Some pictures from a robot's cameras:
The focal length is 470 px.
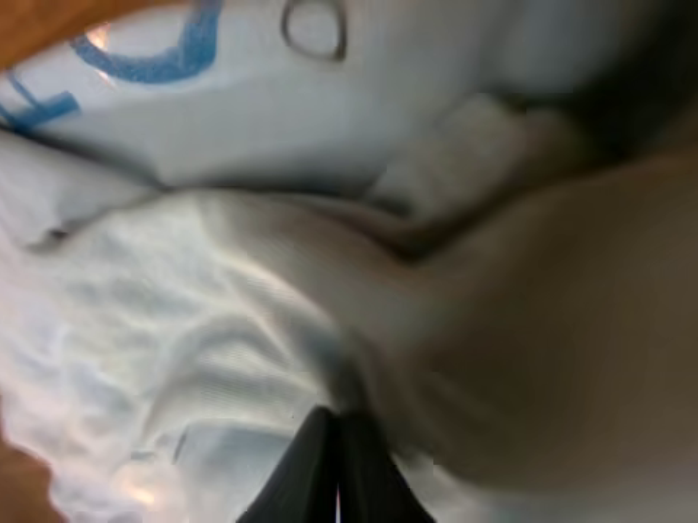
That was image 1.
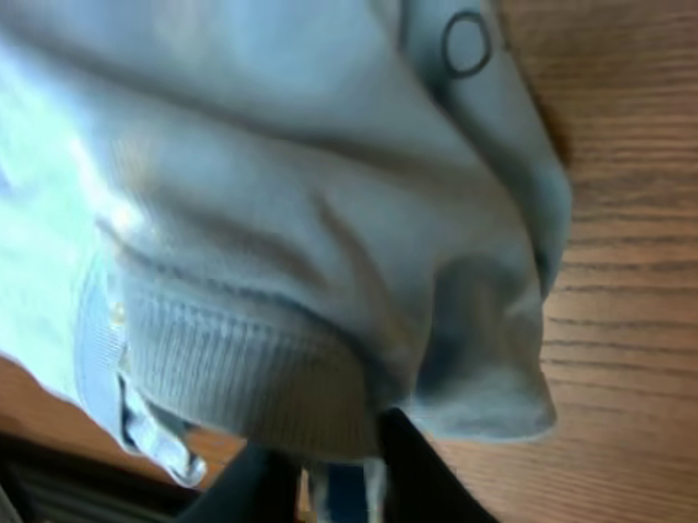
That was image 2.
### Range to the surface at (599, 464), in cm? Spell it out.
eighteen centimetres

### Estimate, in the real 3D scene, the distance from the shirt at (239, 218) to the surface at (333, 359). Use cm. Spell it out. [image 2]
three centimetres

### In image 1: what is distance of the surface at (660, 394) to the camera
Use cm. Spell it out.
nine centimetres

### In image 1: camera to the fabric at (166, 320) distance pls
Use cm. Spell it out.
fourteen centimetres

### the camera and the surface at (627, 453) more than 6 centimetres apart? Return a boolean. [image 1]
true

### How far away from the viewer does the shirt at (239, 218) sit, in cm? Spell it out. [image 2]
eight centimetres

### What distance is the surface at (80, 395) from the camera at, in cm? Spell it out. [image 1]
twenty centimetres

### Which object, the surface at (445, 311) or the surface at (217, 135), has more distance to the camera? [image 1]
the surface at (217, 135)

